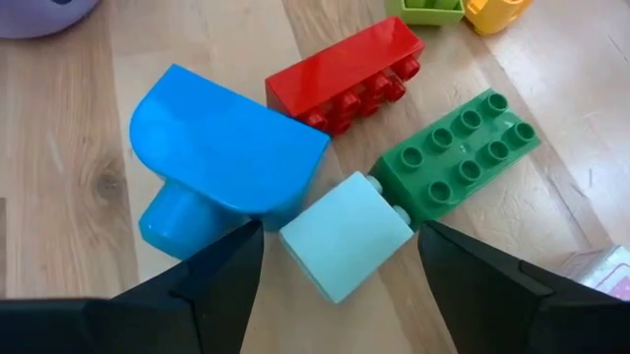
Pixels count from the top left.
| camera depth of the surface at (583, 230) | 14 cm. |
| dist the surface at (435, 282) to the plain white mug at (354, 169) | Not found. |
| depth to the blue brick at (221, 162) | 10 cm. |
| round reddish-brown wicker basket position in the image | Not visible. |
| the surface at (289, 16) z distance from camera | 17 cm. |
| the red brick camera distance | 12 cm. |
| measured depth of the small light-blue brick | 11 cm. |
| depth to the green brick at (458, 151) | 12 cm. |
